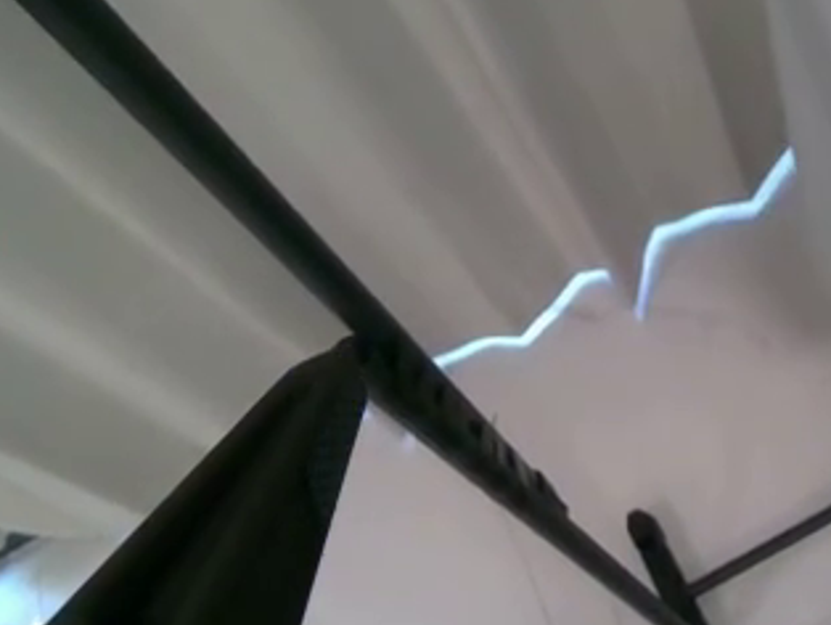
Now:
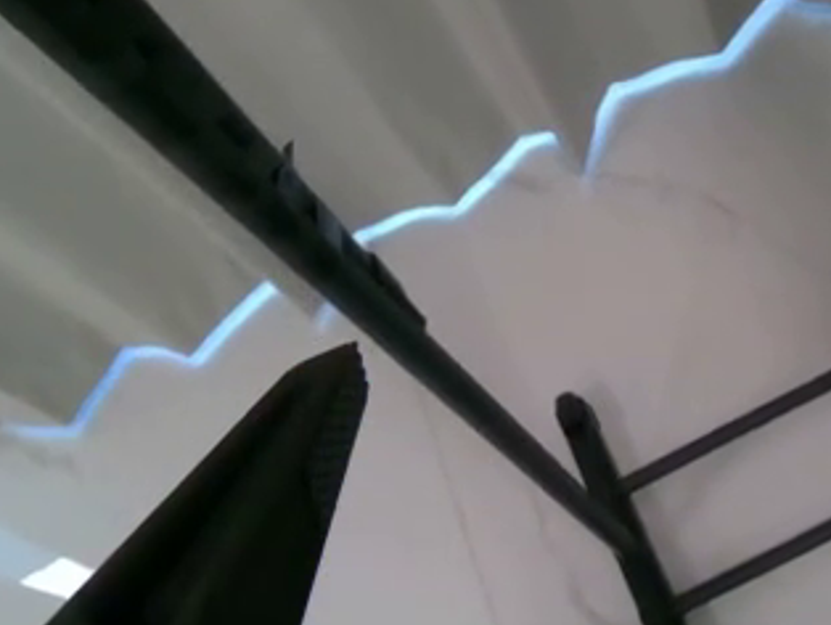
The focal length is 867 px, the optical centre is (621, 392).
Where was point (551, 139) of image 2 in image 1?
[604, 275]
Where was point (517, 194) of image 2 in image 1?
[578, 326]
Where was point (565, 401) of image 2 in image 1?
[634, 517]
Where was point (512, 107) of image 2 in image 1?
[567, 245]
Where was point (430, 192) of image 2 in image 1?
[498, 323]
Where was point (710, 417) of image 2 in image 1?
[760, 527]
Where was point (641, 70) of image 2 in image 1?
[682, 214]
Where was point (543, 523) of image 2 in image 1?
[621, 622]
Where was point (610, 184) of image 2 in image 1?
[659, 316]
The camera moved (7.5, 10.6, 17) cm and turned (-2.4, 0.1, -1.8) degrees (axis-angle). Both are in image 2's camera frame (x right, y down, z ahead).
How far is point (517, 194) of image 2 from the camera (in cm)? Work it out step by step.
Match in image 1: (578, 326)
Lens distortion: small
With the camera's turn undone = (578, 326) rotated by (2.4, -0.1, 1.8) degrees = (579, 288)
Shift in y = 288 - 194 = 94 px
Pixels from centre = 288 - 392 = -104 px
Depth = (focal length * move down - pixels from centre * move ahead) / shift = (867 * 10.6 - (-104) * 17) / 94 = (9190.2 - (-1768)) / 94 = 10958.2 / 94 = 116.6 cm
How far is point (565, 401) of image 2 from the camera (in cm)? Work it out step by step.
Match in image 1: (634, 517)
Lens distortion: small
With the camera's turn undone = (634, 517) rotated by (2.4, -0.1, 1.8) degrees = (629, 480)
Shift in y = 480 - 401 = 79 px
Pixels from centre = 480 - 392 = 88 px
Depth = (focal length * move down - pixels from centre * move ahead) / shift = (867 * 10.6 - 88 * 17) / 79 = (9190.2 - 1496) / 79 = 7694.2 / 79 = 97.4 cm
